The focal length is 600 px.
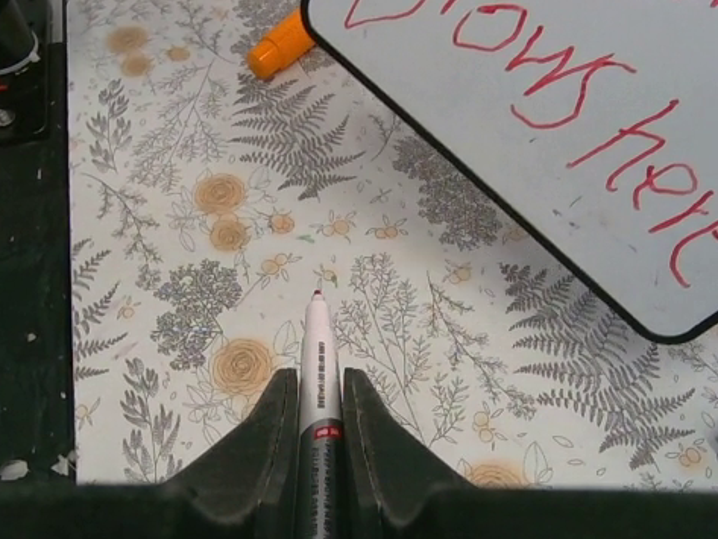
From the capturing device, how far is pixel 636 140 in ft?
1.030

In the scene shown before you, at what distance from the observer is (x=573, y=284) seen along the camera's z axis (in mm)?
419

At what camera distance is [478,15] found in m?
0.326

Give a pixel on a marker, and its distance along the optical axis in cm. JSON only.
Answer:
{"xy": [316, 343], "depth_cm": 15.4}

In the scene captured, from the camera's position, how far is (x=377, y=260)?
1.401ft

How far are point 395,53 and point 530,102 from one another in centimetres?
8.1

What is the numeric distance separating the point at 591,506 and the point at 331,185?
0.439 m

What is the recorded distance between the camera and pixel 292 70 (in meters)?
0.537

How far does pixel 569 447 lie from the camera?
0.356 m

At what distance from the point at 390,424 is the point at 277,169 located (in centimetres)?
39.0

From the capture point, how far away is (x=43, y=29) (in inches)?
21.78

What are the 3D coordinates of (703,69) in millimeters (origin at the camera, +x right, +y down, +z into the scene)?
(163, -94, 294)

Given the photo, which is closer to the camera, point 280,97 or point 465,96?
point 465,96

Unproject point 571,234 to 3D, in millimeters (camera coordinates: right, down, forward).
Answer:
(119, -19, 341)

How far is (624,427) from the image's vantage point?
364mm

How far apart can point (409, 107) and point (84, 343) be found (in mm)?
257

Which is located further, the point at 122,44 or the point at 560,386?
the point at 122,44

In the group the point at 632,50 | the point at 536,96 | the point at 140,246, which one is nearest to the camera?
the point at 632,50
